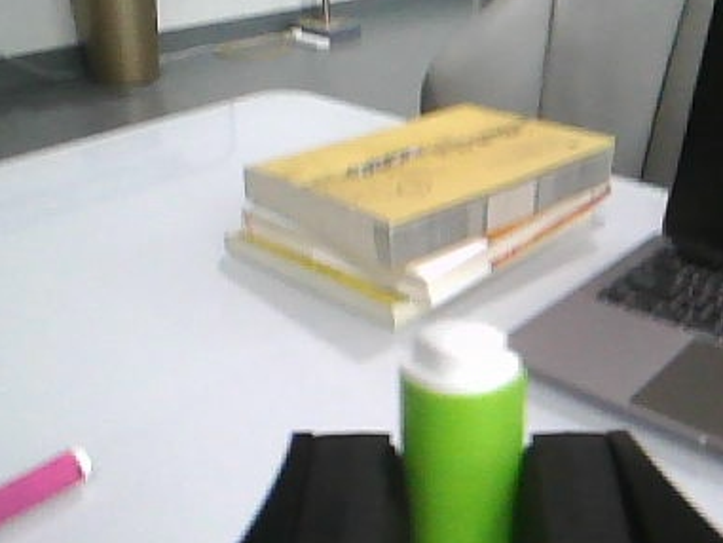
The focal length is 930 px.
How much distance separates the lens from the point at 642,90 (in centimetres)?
100.8

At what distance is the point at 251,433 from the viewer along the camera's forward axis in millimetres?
457

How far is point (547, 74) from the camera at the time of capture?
3.387ft

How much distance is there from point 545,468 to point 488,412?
10mm

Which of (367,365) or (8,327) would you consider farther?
(8,327)

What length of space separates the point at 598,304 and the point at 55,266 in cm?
34.2

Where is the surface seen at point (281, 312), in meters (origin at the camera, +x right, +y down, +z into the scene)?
(-0.047, 0.024, 0.560)

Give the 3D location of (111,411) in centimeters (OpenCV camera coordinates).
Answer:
(-12.2, 6.8, 47.5)

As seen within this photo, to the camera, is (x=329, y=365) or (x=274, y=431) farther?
(x=329, y=365)

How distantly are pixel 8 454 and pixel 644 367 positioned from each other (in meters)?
0.312

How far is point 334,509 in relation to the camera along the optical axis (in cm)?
9.9

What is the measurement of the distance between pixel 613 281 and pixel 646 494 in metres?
0.486

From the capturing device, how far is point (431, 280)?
52.7 centimetres

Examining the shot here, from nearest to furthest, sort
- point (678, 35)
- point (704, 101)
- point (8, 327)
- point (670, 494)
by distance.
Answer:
1. point (670, 494)
2. point (8, 327)
3. point (704, 101)
4. point (678, 35)

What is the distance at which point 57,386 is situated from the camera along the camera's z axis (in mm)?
497

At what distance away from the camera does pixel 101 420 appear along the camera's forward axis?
0.469m

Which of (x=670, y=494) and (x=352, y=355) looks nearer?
(x=670, y=494)

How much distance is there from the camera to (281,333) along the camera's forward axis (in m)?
0.538

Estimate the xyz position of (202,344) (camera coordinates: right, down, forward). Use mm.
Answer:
(-88, 40, 530)

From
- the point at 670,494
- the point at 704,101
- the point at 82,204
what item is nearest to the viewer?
the point at 670,494

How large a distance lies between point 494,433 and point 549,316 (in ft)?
1.433

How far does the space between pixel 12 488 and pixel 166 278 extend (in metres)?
0.214

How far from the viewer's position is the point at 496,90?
102.5cm
